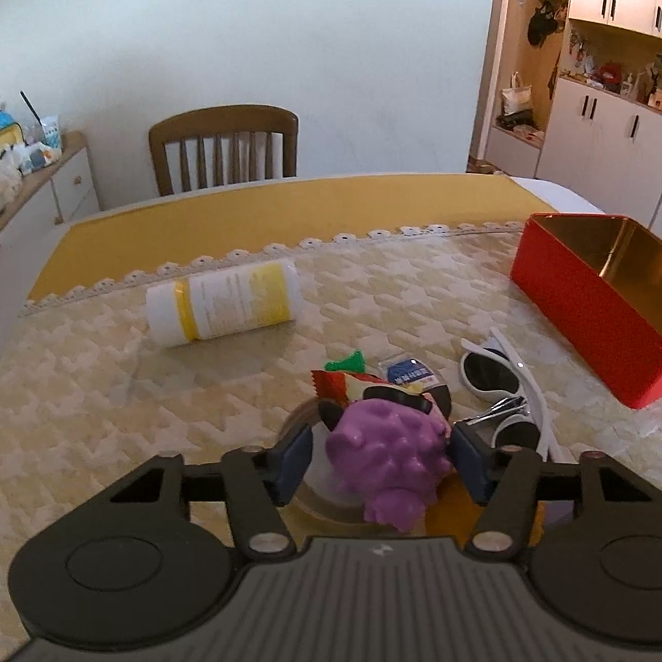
If the column index for the purple bumpy toy were accidentally copied from the nail clipper, would it be too large or too small, with columns numbered left to right?
too large

To set a block down between the nail clipper and the purple bumpy toy in the image, which side of the nail clipper should it go on, left or right?
left

